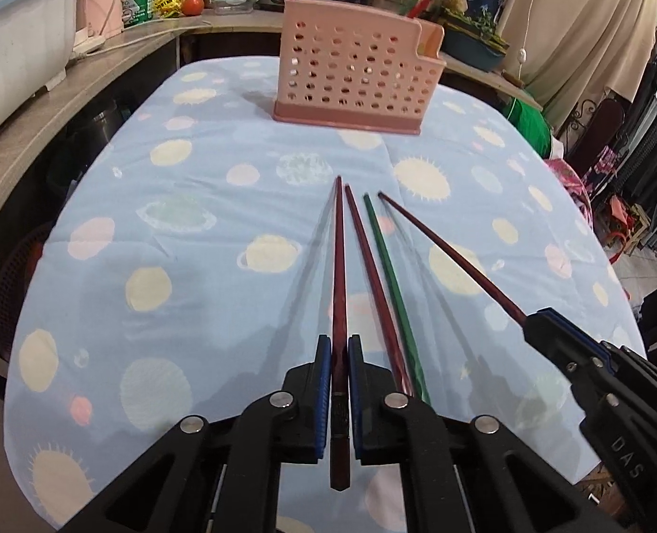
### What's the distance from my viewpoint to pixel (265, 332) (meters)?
0.169

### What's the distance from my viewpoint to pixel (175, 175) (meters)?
0.230

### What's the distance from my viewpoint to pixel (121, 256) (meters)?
0.177

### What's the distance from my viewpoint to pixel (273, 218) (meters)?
0.219

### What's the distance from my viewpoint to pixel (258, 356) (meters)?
0.160

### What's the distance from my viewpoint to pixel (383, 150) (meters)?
0.298

